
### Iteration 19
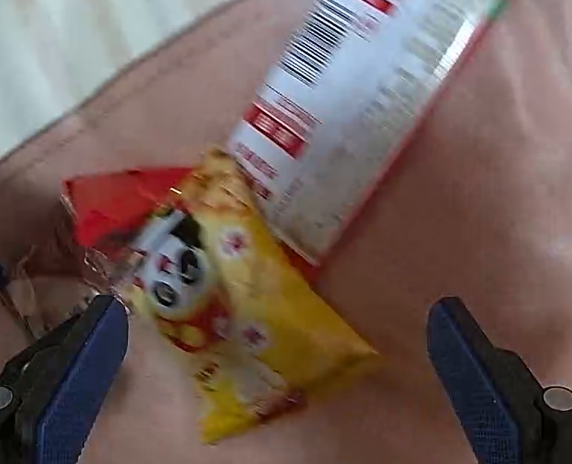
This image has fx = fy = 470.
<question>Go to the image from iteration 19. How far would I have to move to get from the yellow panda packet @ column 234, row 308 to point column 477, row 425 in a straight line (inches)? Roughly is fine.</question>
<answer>5 inches.</answer>

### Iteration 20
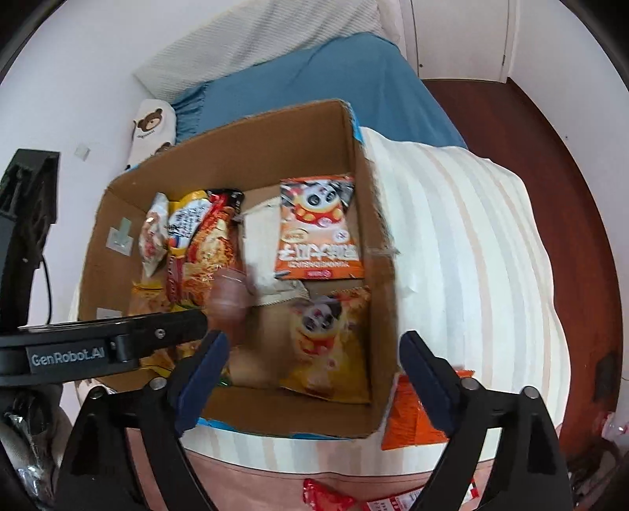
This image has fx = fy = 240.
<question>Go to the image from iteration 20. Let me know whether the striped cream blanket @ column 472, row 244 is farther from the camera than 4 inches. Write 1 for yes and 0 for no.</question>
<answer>1</answer>

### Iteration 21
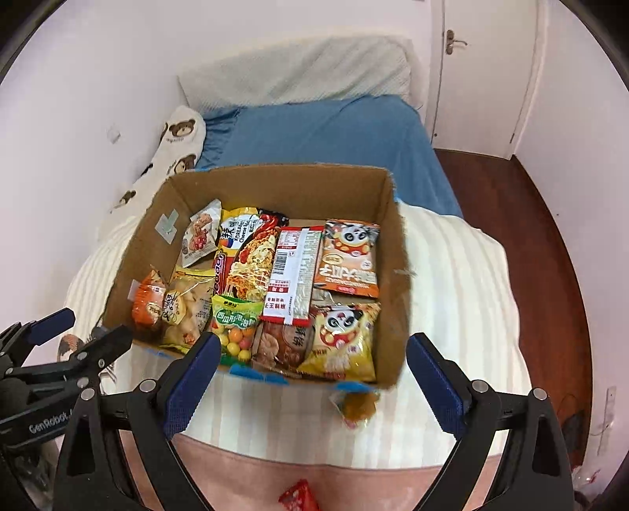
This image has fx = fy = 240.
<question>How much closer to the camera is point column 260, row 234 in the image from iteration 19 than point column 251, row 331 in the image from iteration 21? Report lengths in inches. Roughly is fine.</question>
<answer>4 inches.</answer>
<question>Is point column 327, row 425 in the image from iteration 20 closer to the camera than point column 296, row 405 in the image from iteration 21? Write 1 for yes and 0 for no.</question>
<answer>1</answer>
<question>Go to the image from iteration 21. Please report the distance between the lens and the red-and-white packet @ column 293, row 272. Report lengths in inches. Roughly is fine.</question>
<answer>12 inches.</answer>
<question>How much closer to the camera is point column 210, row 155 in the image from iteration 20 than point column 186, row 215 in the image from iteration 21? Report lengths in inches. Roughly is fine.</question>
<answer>6 inches.</answer>
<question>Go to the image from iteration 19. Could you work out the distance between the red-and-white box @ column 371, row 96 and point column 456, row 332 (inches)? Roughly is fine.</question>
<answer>4 inches.</answer>
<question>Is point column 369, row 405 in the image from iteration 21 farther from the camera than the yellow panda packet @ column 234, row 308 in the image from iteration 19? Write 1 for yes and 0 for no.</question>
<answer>1</answer>
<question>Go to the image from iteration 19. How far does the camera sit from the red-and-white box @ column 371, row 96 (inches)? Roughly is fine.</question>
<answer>6 inches.</answer>
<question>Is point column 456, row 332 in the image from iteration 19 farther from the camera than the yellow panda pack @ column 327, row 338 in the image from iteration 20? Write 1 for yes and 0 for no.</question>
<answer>0</answer>
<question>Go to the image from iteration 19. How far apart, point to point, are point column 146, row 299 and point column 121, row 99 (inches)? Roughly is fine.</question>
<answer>3 inches.</answer>
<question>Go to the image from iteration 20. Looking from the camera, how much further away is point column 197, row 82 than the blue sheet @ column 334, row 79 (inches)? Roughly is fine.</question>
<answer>11 inches.</answer>
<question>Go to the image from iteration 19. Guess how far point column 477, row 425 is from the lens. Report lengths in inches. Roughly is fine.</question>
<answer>3 inches.</answer>
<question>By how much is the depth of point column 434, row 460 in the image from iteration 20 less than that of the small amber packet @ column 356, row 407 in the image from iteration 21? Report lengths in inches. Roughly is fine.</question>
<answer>3 inches.</answer>
